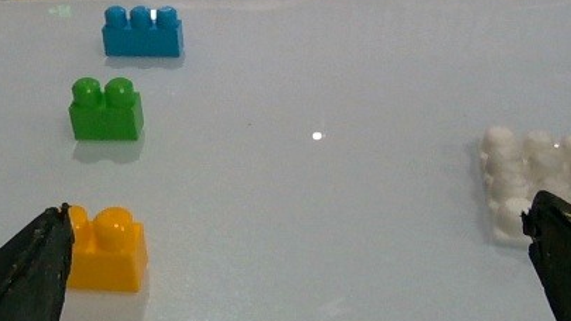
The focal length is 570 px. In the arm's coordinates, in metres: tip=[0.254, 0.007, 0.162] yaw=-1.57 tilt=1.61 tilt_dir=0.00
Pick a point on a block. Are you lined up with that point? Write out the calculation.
Block: at (106, 248)
Going straight down, the gripper lands: below the image
Gap right in the image ~ -0.088 m
Gap up in the image ~ 0.201 m
Image right, in the arm's axes = (cos(yaw), sin(yaw)) = (cos(-1.57), sin(-1.57)) = (0.001, -1.000)
Image up, in the arm's axes = (-sin(yaw), cos(yaw)) = (1.000, 0.001)
Move = gap right * image right + gap up * image up = -0.088 * (0.001, -1.000) + 0.201 * (1.000, 0.001) = (0.201, 0.088) m
Target = tip + move = (0.254, 0.007) + (0.201, 0.088) = (0.455, 0.095) m
Distance to move = sqrt(0.201**2 + 0.088**2) = 0.219 m
Lined up (within 0.02 m)? 0.219 >= 0.02, so no
